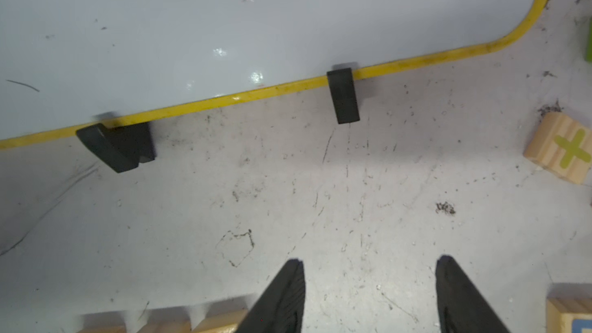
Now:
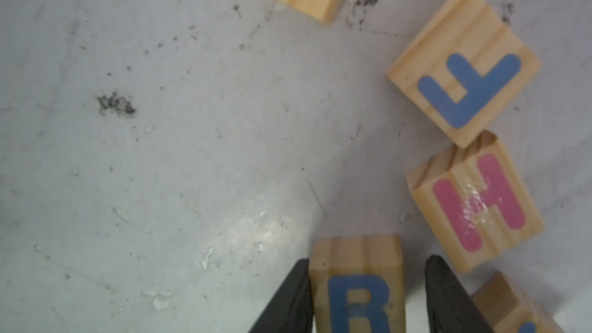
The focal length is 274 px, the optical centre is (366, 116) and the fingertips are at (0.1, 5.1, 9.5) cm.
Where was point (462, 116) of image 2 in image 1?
out of view
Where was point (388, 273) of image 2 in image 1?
out of view
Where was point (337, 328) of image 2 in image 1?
out of view
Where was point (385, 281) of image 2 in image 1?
out of view
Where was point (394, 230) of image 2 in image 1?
[591, 296]
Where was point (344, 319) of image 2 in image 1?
out of view
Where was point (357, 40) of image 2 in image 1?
[576, 188]
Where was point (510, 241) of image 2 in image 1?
out of view
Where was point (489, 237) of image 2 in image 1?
out of view
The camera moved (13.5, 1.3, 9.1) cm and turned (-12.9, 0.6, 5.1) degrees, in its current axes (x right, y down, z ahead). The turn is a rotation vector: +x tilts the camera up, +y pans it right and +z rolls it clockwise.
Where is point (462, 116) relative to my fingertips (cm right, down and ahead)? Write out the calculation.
In image 1: out of view, so can't triangulate
Estimated depth ≈ 7.5 cm
Right of the camera = (x - centre x) · depth / focal length = (462 - 366) · 7.5 / 274 = 2.6 cm
Down from the camera = (y - centre y) · depth / focal length = (116 - 116) · 7.5 / 274 = 0.0 cm
From the fingertips = (right, down, depth) - fingertips = (2.6, 0.0, 7.5) - (0.1, 5.1, 9.5) = (2.5, -5.1, -2.0) cm
Between the fingers? no
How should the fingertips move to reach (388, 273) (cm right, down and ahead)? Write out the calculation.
In image 1: out of view, so can't triangulate
Estimated depth ≈ 8.4 cm
Right of the camera ≈ 0.7 cm
Down from the camera ≈ 4.5 cm
From the fingertips = (right, down, depth) - fingertips = (0.7, 4.5, 8.4) - (0.1, 5.1, 9.5) = (0.6, -0.6, -1.1) cm
Between the fingers? maybe
